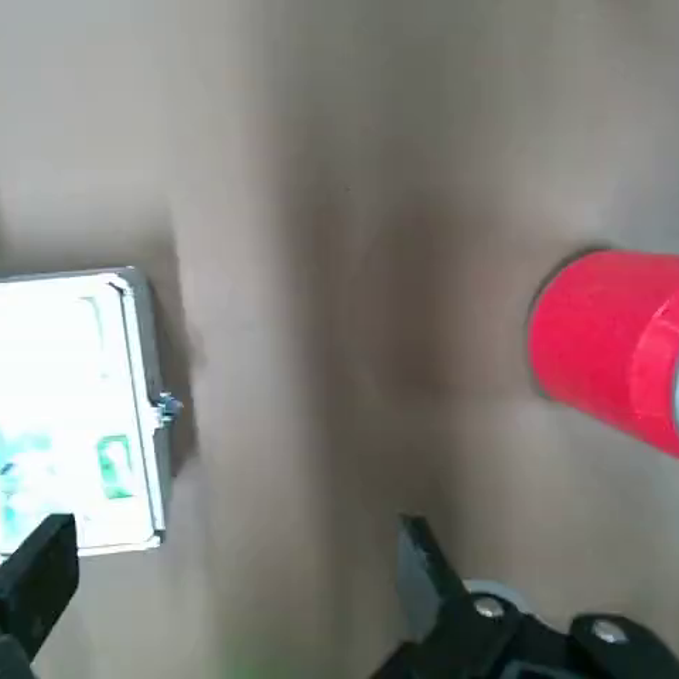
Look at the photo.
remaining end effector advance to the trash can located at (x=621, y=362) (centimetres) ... 32.1
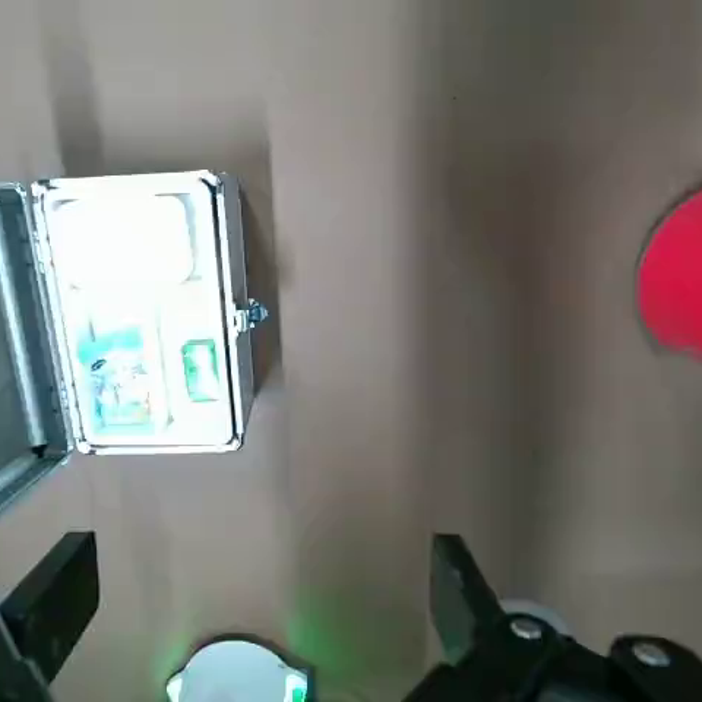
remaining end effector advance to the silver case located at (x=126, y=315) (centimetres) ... 37.3
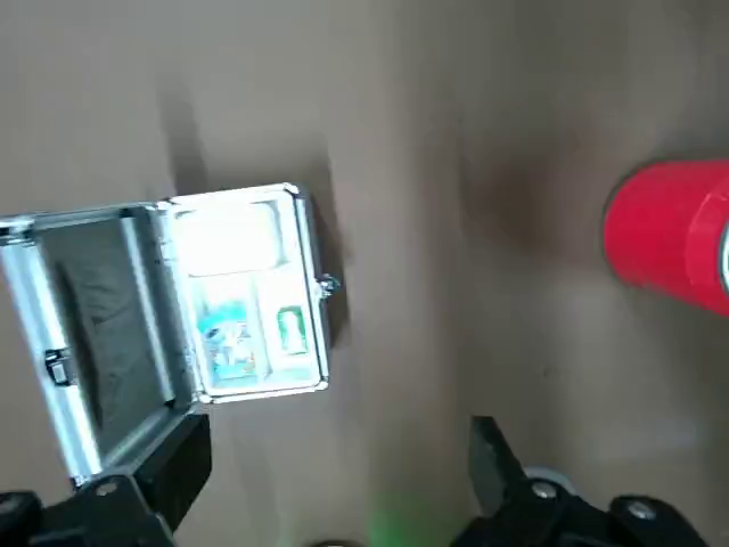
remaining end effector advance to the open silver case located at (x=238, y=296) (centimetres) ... 38.2
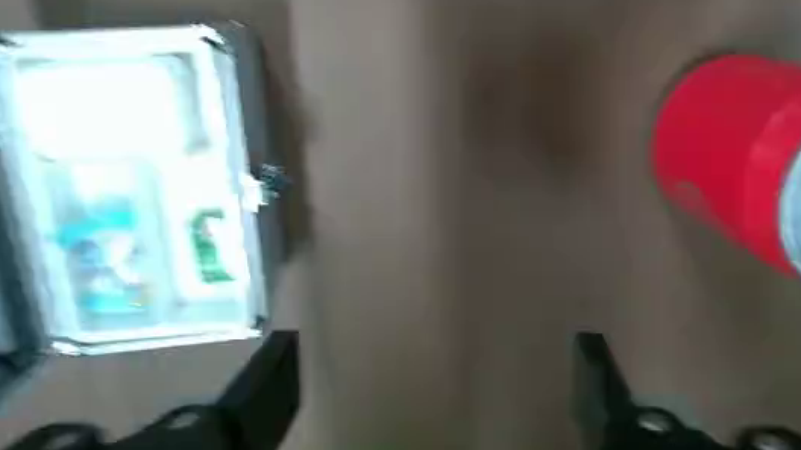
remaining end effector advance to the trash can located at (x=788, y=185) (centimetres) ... 29.9
